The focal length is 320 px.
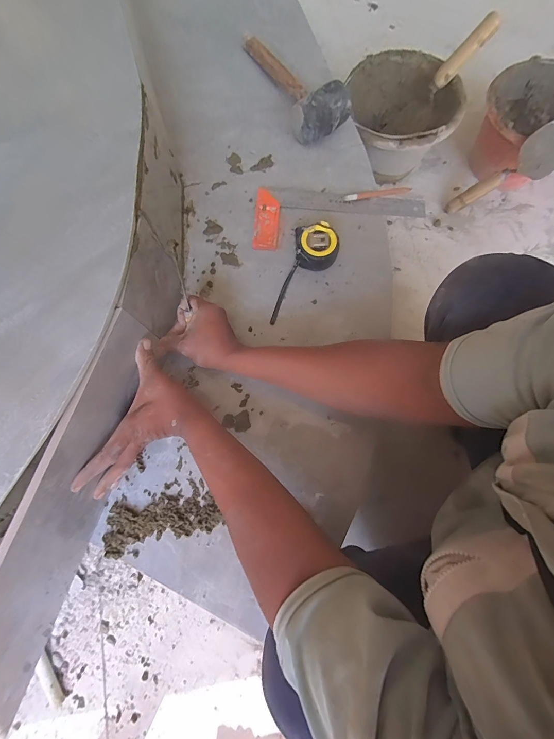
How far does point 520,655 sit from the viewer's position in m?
0.18

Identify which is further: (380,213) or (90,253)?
(380,213)

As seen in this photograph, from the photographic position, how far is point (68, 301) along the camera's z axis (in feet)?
1.10

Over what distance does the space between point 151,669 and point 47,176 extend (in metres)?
0.80

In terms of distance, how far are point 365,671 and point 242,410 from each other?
1.041 feet

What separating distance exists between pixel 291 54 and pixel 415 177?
0.39 m

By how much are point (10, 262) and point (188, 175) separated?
355 millimetres

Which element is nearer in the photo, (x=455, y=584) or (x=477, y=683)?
(x=477, y=683)

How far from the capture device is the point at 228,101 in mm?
603

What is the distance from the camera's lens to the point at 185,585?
1.407 feet

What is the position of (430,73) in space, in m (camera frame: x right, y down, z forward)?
(0.337, -0.650, 0.685)

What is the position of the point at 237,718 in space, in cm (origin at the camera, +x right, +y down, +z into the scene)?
(-6.9, 60.2, 55.5)

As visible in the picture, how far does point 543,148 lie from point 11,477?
101.2cm

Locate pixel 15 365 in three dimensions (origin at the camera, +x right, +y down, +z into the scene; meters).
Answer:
(-0.266, -0.004, 0.316)

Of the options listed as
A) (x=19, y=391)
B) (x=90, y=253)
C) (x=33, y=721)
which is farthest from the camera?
(x=33, y=721)

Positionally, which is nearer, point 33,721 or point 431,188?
point 33,721

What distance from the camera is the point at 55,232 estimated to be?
0.35 meters

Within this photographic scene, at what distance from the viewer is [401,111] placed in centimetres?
75.3

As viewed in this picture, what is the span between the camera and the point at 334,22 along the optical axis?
0.98 m

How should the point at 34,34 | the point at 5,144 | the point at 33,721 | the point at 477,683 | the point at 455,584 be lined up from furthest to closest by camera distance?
the point at 33,721
the point at 34,34
the point at 5,144
the point at 455,584
the point at 477,683

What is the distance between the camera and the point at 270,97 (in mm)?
609

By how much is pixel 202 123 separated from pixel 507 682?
0.81 m

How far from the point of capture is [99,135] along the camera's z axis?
14.98 inches
